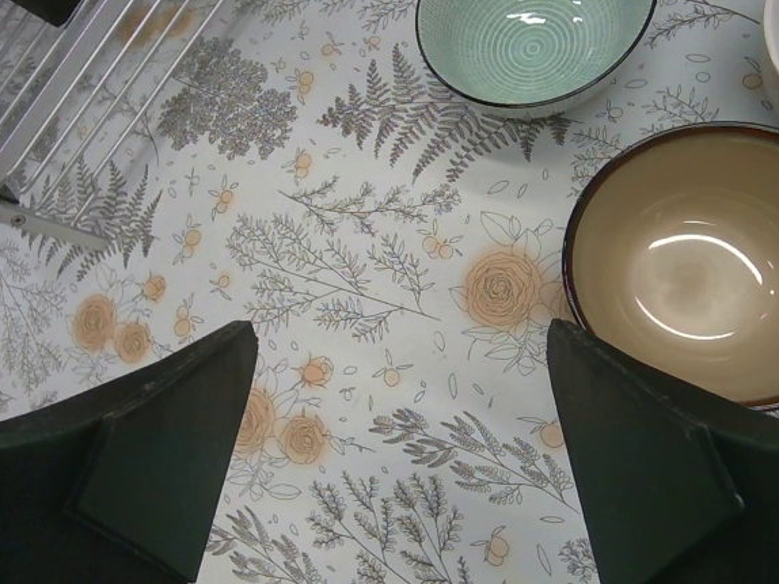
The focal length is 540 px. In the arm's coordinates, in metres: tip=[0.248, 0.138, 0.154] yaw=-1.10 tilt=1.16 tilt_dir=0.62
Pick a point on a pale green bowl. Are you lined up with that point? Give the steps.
Pale green bowl: at (529, 16)
Going straight down, the gripper lands at: (494, 366)
Offset right in the picture ≈ 0.033 m
Offset up in the picture ≈ 0.185 m
Picture right, in the arm's axes = (cos(yaw), sin(yaw)) = (cos(-1.10), sin(-1.10)) = (0.454, -0.891)
Picture up, in the arm's axes = (-sin(yaw), cos(yaw)) = (0.891, 0.454)
Move = offset right · picture right + offset up · picture up = 0.033 · (0.454, -0.891) + 0.185 · (0.891, 0.454) = (0.180, 0.055) m
New position = tip + move = (0.248, 0.138) + (0.180, 0.055) = (0.428, 0.193) m
Length of the move = √(0.180² + 0.055²) = 0.188 m
Lined up (within 0.02 m)? 0.188 ≥ 0.02, so no
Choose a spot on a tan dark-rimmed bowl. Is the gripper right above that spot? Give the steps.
Tan dark-rimmed bowl: at (700, 251)
Going straight down, the gripper lands at: (494, 366)
Offset right in the picture ≈ 0.101 m
Offset up in the picture ≈ 0.048 m
Picture right, in the arm's axes = (cos(yaw), sin(yaw)) = (cos(-1.10), sin(-1.10)) = (0.454, -0.891)
Picture up, in the arm's axes = (-sin(yaw), cos(yaw)) = (0.891, 0.454)
Move = offset right · picture right + offset up · picture up = 0.101 · (0.454, -0.891) + 0.048 · (0.891, 0.454) = (0.089, -0.068) m
New position = tip + move = (0.248, 0.138) + (0.089, -0.068) = (0.337, 0.070) m
Length of the move = √(0.089² + (-0.068)²) = 0.112 m
Lined up (within 0.02 m)? 0.112 ≥ 0.02, so no
